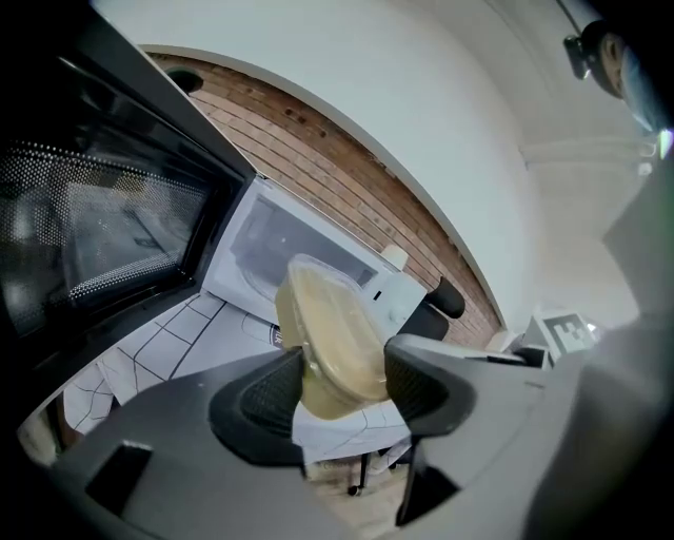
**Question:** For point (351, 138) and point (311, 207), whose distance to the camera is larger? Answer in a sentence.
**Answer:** My answer is point (351, 138).

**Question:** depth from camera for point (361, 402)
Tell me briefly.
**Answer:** About 8.2 centimeters from the camera.

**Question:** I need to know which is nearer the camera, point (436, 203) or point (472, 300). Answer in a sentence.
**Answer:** Point (436, 203) is closest.

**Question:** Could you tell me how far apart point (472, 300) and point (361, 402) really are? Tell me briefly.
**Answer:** Estimated: 167.1 centimeters.

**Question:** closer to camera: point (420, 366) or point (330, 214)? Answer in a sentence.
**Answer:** Pretty sure it's point (420, 366).

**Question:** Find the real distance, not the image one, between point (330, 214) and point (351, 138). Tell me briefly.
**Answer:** Close to 39.2 centimeters.

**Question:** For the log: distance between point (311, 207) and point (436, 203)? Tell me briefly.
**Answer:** Somewhere around 71.3 centimeters.

